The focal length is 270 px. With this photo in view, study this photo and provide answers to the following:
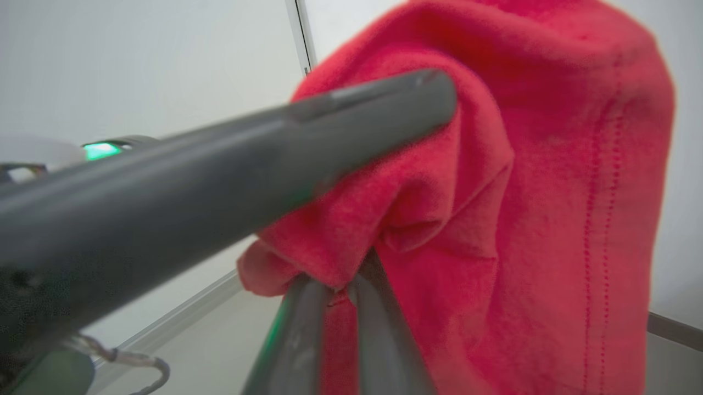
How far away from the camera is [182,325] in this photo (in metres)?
0.64

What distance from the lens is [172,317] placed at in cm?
61.6

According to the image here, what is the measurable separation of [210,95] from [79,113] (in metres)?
0.24

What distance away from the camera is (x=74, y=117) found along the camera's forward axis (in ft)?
1.43

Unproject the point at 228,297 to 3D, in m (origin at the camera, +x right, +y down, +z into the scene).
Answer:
(-0.337, 0.217, 0.711)

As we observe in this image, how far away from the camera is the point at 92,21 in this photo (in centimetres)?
42.8

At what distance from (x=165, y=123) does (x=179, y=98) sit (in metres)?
0.06

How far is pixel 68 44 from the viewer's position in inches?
16.03

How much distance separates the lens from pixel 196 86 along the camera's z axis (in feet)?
1.91

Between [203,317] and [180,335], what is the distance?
60 millimetres

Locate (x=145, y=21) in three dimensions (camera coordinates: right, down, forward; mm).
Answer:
(-405, -376, 491)

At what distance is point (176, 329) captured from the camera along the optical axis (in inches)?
24.60

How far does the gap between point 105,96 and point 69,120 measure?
7.5cm

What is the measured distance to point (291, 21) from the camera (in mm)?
710

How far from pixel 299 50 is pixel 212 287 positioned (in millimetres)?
681

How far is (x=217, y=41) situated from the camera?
61.4 centimetres

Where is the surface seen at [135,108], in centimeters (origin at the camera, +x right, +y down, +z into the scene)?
(-42.9, -21.2, 50.8)
